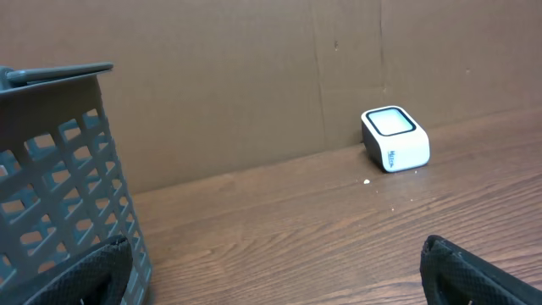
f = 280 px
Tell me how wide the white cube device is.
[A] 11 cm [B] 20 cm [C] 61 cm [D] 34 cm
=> [A]
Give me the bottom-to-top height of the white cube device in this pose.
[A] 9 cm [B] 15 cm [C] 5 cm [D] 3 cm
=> [A]
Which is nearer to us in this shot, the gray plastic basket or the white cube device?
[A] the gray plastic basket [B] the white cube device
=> [A]
